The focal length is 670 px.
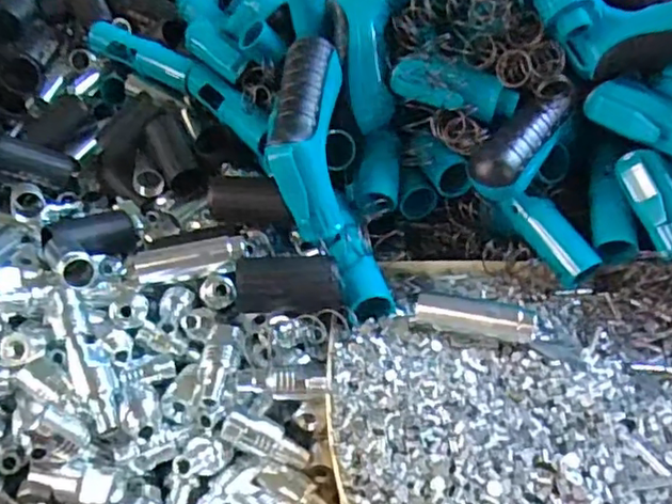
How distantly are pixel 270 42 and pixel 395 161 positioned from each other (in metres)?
0.152

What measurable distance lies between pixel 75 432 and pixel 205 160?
0.815ft

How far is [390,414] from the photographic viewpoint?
356 mm

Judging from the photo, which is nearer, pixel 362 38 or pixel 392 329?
pixel 392 329

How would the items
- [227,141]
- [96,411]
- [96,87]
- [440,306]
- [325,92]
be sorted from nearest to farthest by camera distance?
[96,411]
[440,306]
[325,92]
[227,141]
[96,87]

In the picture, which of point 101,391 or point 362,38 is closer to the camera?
point 101,391

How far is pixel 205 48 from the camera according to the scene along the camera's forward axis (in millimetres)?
586

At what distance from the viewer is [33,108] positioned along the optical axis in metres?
0.632

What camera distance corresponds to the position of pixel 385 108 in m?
0.474

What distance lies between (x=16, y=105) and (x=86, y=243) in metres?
0.230

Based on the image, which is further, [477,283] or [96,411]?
[477,283]

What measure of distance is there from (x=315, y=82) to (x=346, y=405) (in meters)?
0.213

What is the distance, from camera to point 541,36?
43.5cm

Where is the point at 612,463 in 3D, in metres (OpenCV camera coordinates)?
(0.140, 0.107, 0.337)

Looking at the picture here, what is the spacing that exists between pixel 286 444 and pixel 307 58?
0.257 m

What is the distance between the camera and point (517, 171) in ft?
1.388

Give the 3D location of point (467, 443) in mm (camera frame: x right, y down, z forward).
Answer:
(67, 97, 337)

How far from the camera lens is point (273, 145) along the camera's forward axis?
417 millimetres

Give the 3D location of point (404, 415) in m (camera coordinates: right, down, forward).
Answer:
(0.036, 0.087, 0.353)

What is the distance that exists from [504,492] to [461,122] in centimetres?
24.0

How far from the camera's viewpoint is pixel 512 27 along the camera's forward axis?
1.434ft

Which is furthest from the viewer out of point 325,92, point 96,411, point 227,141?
point 227,141

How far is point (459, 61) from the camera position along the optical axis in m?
0.443
